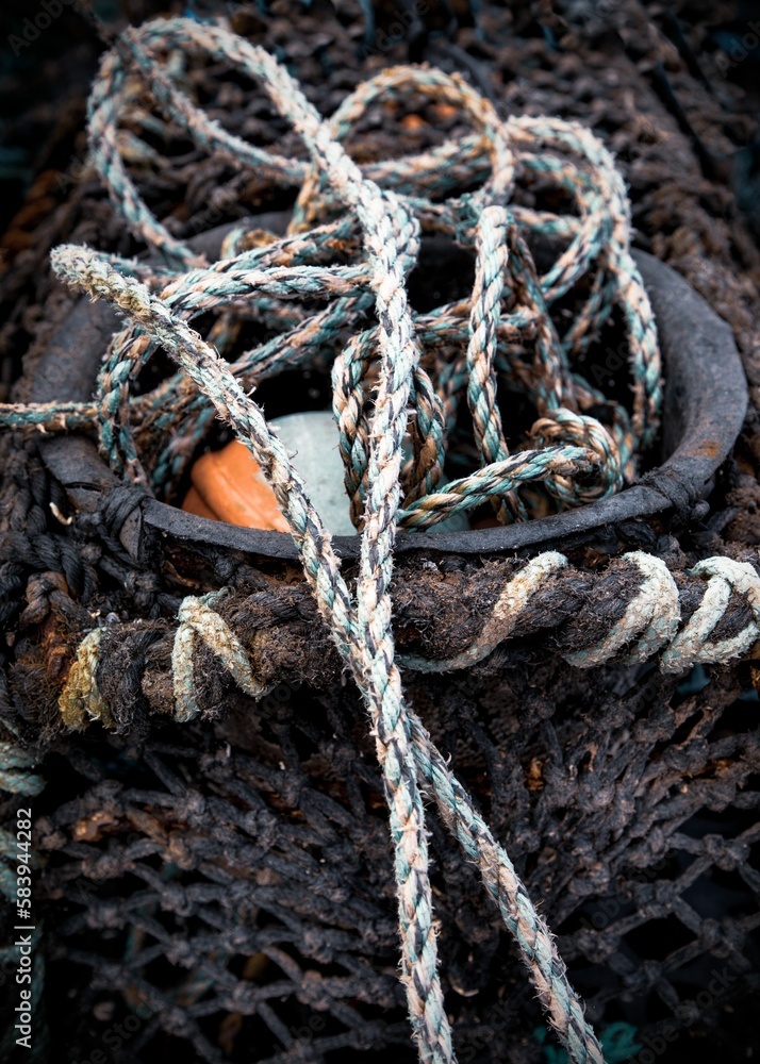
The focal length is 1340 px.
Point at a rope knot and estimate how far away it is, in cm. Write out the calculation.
Location: (591, 466)
Edges: (555, 410), (604, 498)
Apparent size = √((604 - 555)² + (498 - 410)²) = 101 px
Actual size ≈ 3.8 cm
Depth = focal length · actual size / apparent size = 1340 · 3.8 / 101 = 50.4 cm
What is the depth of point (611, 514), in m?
0.471
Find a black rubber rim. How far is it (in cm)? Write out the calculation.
Location: (659, 491)
Edges: (42, 448), (739, 421)
Apparent size = √((739 - 42)² + (448 - 421)²) = 698 px
Actual size ≈ 27.0 cm
Depth = focal length · actual size / apparent size = 1340 · 27.0 / 698 = 51.8 cm
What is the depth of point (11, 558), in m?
0.483
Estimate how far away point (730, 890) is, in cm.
56.4
